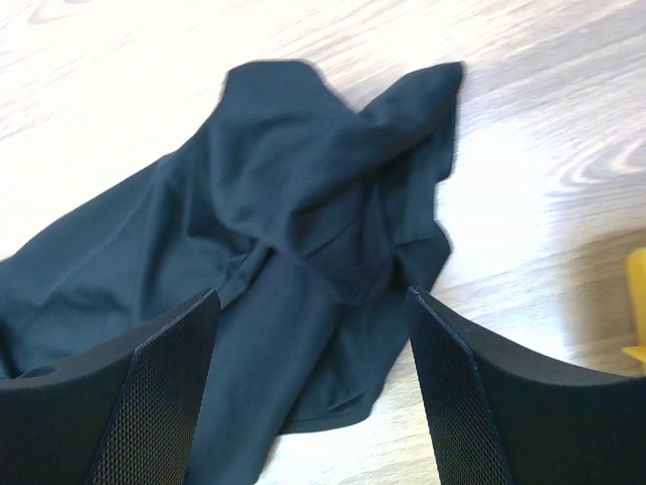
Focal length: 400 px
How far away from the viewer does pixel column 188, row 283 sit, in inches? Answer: 10.4in.
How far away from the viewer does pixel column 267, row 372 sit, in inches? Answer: 9.4in.
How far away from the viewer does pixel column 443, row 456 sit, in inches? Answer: 4.1in.
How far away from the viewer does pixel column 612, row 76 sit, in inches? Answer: 8.2in.
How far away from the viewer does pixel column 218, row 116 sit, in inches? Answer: 7.0in.
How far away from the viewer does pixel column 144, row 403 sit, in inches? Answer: 3.6in.
